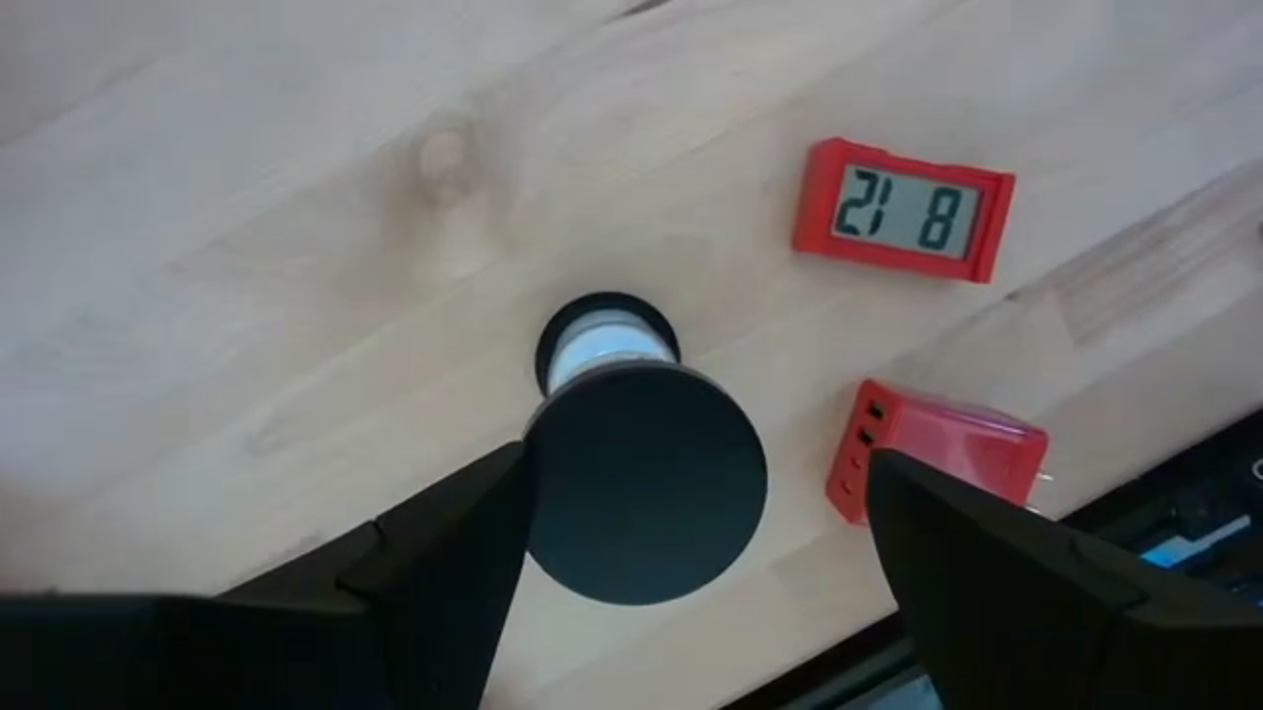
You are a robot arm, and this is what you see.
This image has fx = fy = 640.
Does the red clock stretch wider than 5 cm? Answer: nope
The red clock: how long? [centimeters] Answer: 6.5 cm
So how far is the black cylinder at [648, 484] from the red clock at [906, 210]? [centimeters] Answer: 13.5 cm
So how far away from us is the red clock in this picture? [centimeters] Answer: 19.5 cm
